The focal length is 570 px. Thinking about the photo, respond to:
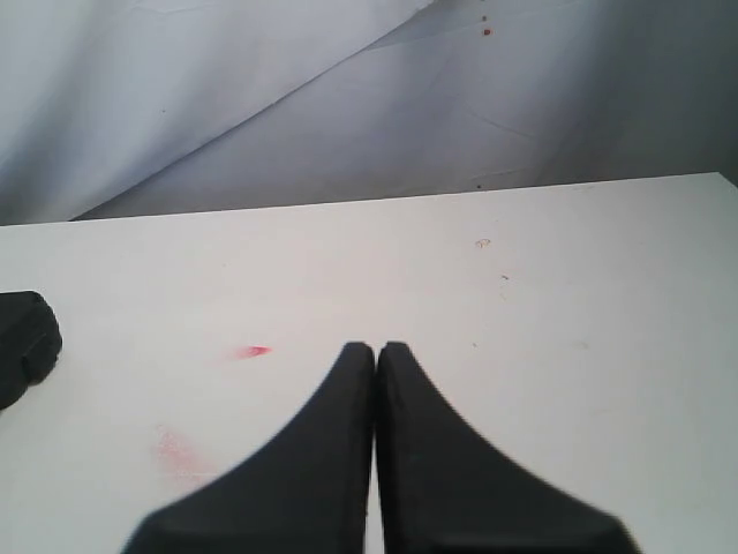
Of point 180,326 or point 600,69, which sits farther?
point 600,69

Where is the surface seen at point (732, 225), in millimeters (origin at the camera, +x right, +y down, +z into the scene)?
(351, -28, 552)

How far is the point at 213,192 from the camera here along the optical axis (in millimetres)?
1013

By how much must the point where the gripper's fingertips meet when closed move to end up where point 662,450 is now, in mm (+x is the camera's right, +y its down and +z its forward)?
(173, 82, 219)

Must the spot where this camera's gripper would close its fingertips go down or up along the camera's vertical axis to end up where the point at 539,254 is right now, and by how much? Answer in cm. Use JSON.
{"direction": "up", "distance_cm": 3.4}

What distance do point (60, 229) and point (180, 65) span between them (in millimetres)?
332

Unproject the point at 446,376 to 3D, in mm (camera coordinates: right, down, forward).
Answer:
(57, 89, 412)

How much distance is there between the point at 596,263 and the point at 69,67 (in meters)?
0.841

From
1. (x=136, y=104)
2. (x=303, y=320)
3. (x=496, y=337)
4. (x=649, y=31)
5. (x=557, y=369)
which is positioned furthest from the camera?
(x=136, y=104)

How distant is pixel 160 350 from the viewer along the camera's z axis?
48.0 centimetres

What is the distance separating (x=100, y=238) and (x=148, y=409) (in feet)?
1.121

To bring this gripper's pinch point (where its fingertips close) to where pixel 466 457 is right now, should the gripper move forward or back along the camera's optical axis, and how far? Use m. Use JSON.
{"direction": "back", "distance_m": 0.047}

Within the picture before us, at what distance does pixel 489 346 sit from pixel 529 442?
0.309 ft

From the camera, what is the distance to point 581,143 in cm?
93.1

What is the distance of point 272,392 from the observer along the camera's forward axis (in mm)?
419

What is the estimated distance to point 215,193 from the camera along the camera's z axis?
1.014 m

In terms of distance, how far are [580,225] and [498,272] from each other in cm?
12.3

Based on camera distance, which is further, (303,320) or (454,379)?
(303,320)

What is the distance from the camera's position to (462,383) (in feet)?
1.328

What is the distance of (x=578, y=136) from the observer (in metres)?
0.925

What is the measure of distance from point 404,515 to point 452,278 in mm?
471

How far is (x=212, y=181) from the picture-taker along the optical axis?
3.288 ft

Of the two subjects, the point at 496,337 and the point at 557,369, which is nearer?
the point at 557,369

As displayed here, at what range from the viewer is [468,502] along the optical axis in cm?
6.0

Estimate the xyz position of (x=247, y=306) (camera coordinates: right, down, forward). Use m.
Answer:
(-0.111, 0.048, 0.524)

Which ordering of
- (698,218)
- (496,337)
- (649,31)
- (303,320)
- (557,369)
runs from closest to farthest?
(557,369) < (496,337) < (303,320) < (698,218) < (649,31)

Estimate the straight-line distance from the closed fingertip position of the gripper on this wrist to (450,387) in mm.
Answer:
295
